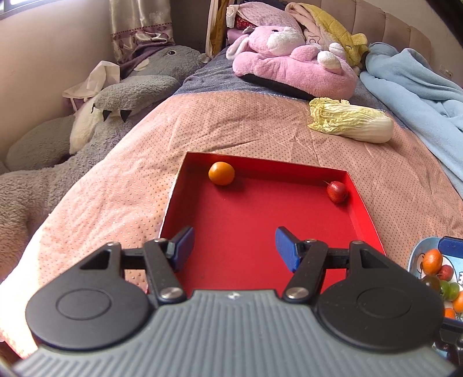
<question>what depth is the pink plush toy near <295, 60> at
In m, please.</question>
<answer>0.490 metres</answer>
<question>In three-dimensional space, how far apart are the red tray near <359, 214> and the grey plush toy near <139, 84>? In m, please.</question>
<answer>0.798 metres</answer>
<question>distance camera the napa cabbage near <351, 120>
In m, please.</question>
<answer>0.394 metres</answer>
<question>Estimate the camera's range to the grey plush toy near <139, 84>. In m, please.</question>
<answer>0.697 metres</answer>
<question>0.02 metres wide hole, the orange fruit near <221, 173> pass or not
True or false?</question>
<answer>false</answer>
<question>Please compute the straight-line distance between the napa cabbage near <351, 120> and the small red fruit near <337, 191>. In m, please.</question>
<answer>0.210 metres</answer>
